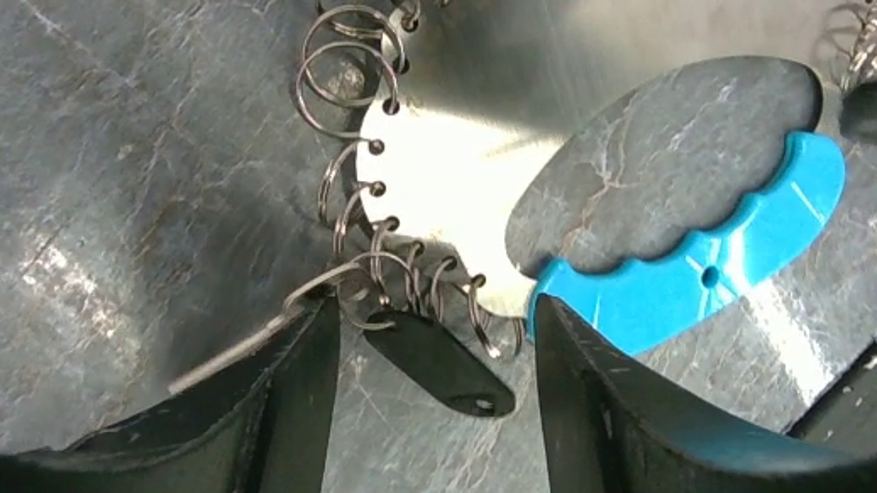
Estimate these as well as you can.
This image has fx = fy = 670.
In this image, how far are the gripper's fingertips from the black key seen at (430, 356)?
2.3 centimetres.

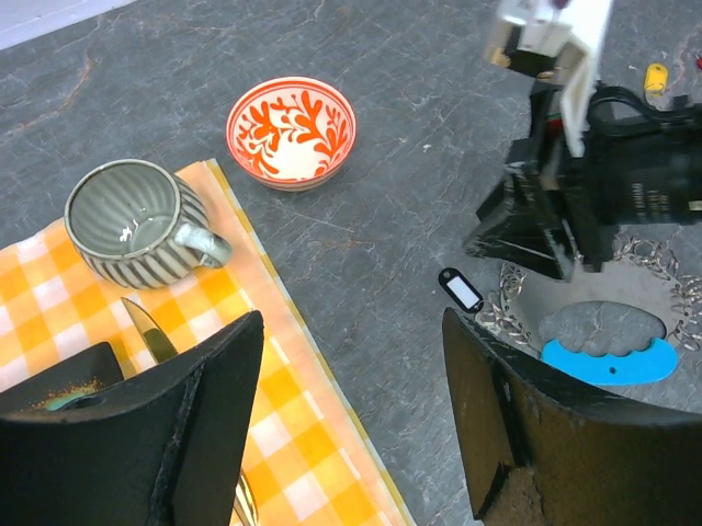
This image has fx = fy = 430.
In this image, how far are the gripper's fingertips from the red bowl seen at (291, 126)?
32.0 centimetres.

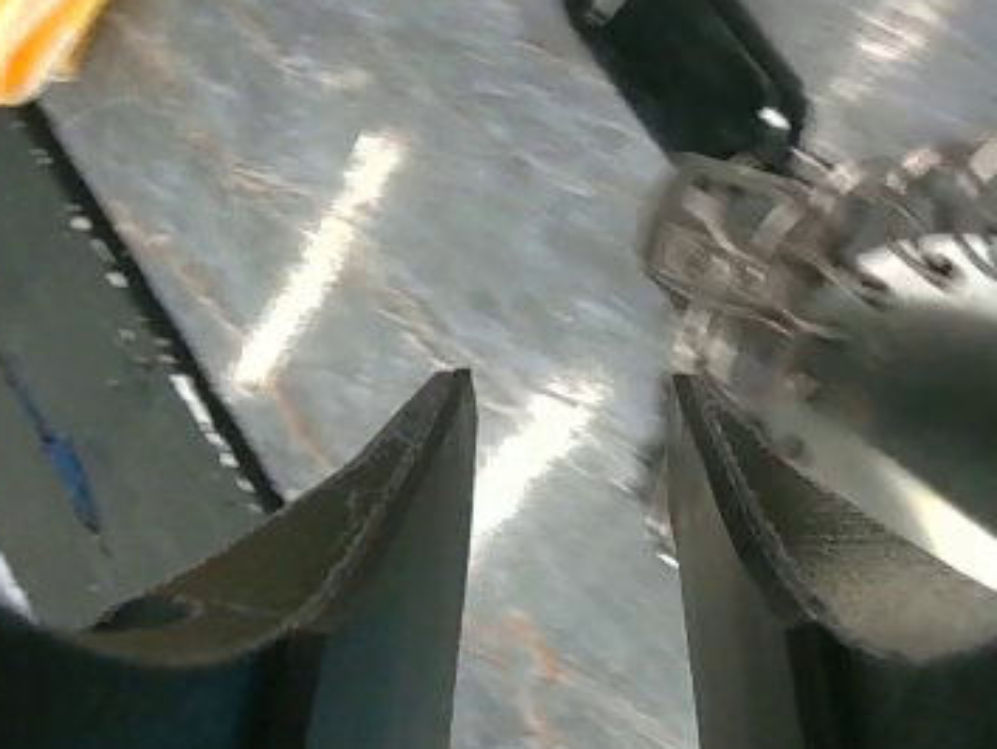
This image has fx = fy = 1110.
In this image, how far are the gripper's fingertips from the black key?
4.8 centimetres.

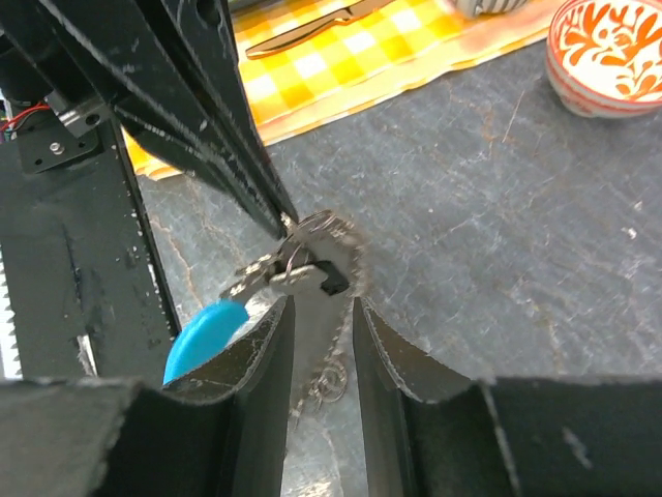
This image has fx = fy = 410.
In this image, how far are the gripper's fingertips from the knife seen at (345, 16)?
35.5 centimetres.

